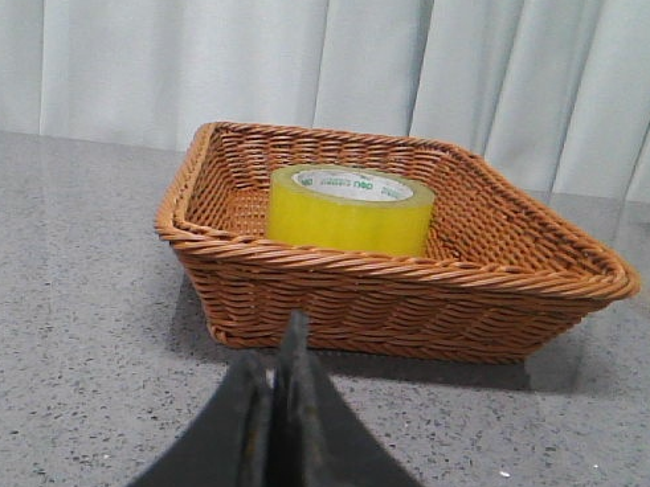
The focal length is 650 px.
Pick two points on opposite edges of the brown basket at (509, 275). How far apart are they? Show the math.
Actual span ≈ 23.6 cm
Edge pixels: (158, 230), (618, 257)
Span in pixels = √((618 − 158)² + (257 − 230)²) = 461 px
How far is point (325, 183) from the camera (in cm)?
47.5
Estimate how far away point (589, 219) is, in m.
0.700
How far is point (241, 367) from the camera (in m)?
0.109
